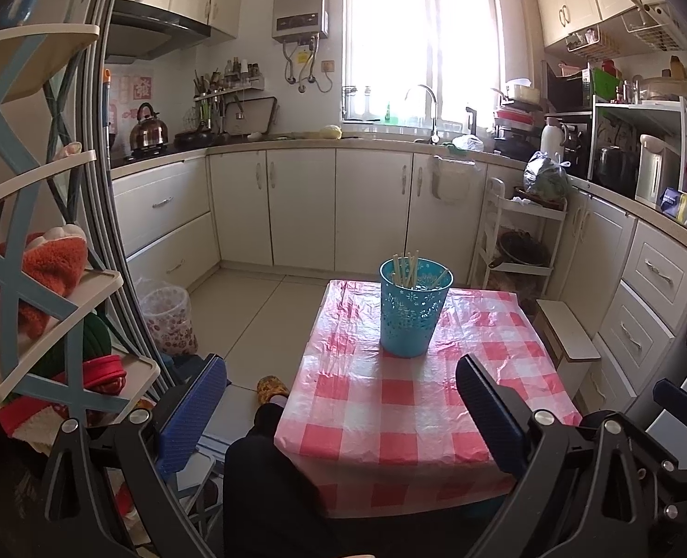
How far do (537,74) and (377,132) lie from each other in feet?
4.078

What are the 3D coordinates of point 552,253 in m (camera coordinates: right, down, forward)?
(1.005, -0.120, 1.098)

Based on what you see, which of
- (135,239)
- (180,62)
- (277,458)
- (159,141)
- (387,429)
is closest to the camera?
(277,458)

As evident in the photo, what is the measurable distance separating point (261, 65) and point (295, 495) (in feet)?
7.335

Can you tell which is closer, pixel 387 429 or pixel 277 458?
pixel 277 458

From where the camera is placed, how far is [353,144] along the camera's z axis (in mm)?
1269

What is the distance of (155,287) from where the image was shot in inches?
40.23

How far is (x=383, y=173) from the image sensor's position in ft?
4.297

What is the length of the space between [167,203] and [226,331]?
2.258 ft

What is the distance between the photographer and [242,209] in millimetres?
1518

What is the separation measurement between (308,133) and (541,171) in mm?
1368

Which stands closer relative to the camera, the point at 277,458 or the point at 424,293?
the point at 277,458

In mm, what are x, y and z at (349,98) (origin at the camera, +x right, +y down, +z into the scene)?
(48, -1224, 1659)

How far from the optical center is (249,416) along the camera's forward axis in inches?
33.55

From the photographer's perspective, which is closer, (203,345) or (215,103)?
(203,345)

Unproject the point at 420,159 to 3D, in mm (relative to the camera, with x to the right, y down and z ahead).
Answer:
(369, -567, 1240)

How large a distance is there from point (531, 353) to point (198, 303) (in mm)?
1500

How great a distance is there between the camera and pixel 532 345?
0.537 meters

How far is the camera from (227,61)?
1514 mm

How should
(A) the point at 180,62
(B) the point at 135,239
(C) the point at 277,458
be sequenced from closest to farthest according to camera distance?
(C) the point at 277,458
(B) the point at 135,239
(A) the point at 180,62

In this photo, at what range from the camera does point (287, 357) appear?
1.122 m

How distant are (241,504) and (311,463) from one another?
0.122 meters

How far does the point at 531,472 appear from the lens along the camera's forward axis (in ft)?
0.149
